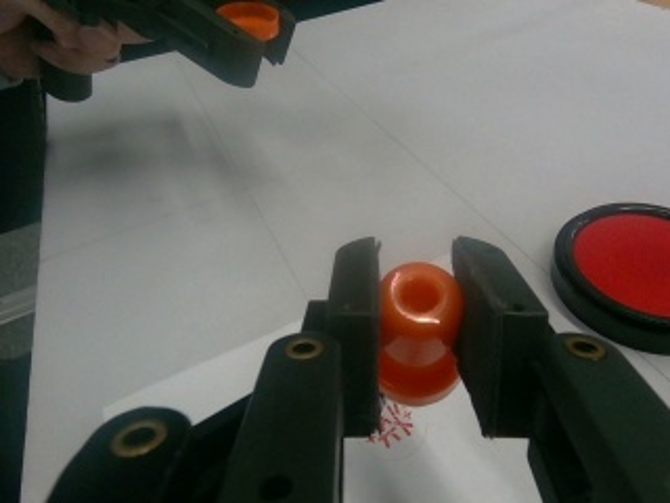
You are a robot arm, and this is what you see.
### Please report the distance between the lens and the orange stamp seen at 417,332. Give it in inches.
3.2

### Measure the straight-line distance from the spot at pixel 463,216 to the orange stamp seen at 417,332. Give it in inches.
5.7

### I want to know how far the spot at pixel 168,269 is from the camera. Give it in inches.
8.7

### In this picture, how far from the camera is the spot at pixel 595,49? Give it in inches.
12.9

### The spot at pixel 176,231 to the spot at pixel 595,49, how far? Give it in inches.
12.8

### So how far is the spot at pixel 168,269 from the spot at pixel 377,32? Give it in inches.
11.6

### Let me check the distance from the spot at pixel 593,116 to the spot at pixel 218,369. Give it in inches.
9.9

